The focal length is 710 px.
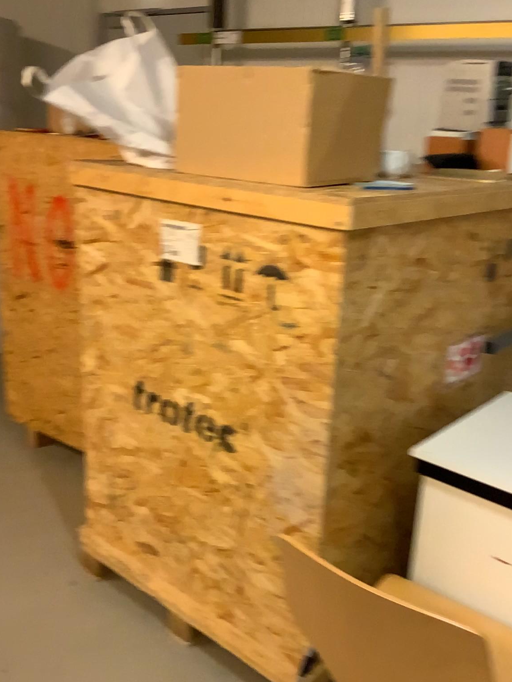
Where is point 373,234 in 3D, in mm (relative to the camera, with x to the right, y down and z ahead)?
(273, -246, 1648)

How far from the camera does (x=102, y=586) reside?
2.39m

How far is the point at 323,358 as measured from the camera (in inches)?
62.9

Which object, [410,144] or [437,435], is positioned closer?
[437,435]

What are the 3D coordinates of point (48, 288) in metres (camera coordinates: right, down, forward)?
(-0.85, -0.22, 2.95)

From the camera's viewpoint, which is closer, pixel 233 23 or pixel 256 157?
pixel 256 157

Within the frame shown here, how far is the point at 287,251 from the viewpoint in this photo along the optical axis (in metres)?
1.59

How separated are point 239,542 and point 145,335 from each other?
62 centimetres

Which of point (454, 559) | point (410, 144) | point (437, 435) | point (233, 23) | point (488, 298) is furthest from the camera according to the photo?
point (233, 23)

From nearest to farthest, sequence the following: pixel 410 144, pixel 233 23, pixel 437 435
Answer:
pixel 437 435 < pixel 410 144 < pixel 233 23

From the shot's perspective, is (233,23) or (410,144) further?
(233,23)

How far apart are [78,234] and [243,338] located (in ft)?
2.22

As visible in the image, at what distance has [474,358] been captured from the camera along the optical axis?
7.49ft

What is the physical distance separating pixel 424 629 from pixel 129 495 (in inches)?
49.3

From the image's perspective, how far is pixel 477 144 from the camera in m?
2.39

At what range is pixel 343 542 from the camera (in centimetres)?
192

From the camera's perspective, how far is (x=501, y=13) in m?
3.24

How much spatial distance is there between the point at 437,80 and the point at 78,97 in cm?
212

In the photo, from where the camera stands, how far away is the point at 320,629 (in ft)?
4.43

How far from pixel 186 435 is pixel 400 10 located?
262 cm

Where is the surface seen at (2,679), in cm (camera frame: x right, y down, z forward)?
(-71, 95, 199)

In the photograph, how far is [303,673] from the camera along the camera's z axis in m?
1.84

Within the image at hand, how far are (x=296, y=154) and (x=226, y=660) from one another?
145cm
